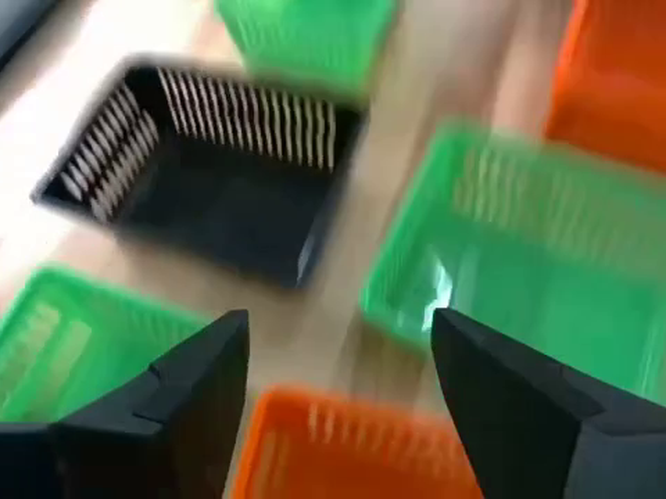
Q: What's the camera's distance to point [67, 287]? Round it. Reply in plain English.
A: Along the camera's viewing axis, point [67, 287] is 9 inches out.
Q: What's the distance from my viewpoint to point [375, 218]? Round it. Reply in plain English.
A: Measured from the camera, point [375, 218] is 11 inches away.
Q: Please estimate how far point [207, 401] lies from point [551, 107]. Round it. Reply in plain English.
A: The distance separating point [207, 401] and point [551, 107] is roughly 12 inches.
Q: Find the distance between point [268, 305] and the camera. Round it. Reply in plain English.
A: The camera depth at point [268, 305] is 10 inches.
Q: Compute the depth difference, point [42, 280] minus point [207, 401]. Round it. Reply in plain English.
A: From the camera, point [42, 280] is more distant than point [207, 401] by 6 inches.
Q: In this picture, how far from the camera is point [225, 151]? Round it. Reply in plain English.
A: Point [225, 151] has a depth from the camera of 12 inches.
Q: What distance is point [551, 107] from the camera at? Round it. Reply in plain English.
A: Point [551, 107] appears at a camera distance of 11 inches.
